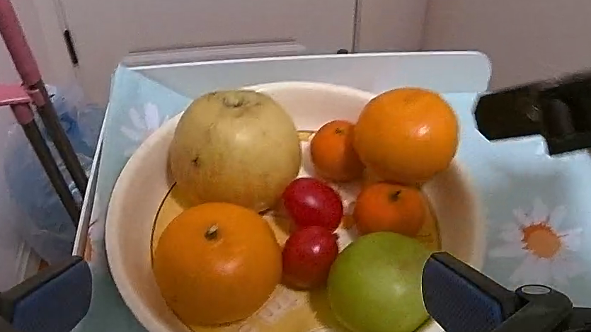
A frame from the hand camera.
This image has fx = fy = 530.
1. With image x growing to the right, if the target is the orange @ (218, 258) and the gripper is at the small red fruit @ (312, 248), is the error (target x minus gripper x) negative or positive? Format: JSON
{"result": "negative"}
2. If I tell someone standing where the camera is to look right of the small red fruit @ (312, 248) to find the orange @ (218, 258), is that correct advice? Format: JSON
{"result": "no"}
